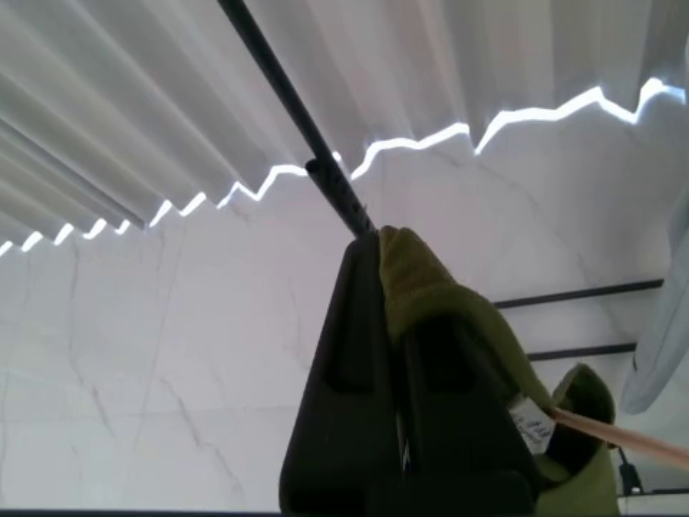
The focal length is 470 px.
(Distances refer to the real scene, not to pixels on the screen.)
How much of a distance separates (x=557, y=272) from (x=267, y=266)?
84.9 centimetres

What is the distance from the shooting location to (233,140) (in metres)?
1.521

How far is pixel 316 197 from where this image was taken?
155.2cm

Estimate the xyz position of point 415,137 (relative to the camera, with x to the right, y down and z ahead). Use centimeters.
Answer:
(22.9, -39.0, 150.8)

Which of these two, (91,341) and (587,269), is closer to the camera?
(587,269)

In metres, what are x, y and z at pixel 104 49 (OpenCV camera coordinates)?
(-0.622, -0.541, 1.198)

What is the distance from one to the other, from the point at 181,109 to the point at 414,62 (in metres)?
0.683

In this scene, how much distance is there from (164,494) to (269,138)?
111.5cm

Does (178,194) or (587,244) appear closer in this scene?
(587,244)

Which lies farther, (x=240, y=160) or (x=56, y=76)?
(x=240, y=160)

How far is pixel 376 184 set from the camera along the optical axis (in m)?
1.516

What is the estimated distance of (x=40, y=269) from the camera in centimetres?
189.2

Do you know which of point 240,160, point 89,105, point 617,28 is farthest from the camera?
point 240,160

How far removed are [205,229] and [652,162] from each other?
4.519 ft

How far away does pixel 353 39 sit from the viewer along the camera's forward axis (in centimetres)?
121.6

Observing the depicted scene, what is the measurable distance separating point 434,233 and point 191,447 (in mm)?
924

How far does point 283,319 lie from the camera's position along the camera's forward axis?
1403 mm

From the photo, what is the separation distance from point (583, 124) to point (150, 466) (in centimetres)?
158.2

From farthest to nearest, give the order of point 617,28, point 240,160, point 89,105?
point 240,160, point 89,105, point 617,28

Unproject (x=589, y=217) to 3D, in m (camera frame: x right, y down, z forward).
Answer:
(0.635, -0.106, 1.214)

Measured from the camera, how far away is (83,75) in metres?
1.251

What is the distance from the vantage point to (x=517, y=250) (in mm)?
1249

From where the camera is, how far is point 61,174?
5.135ft
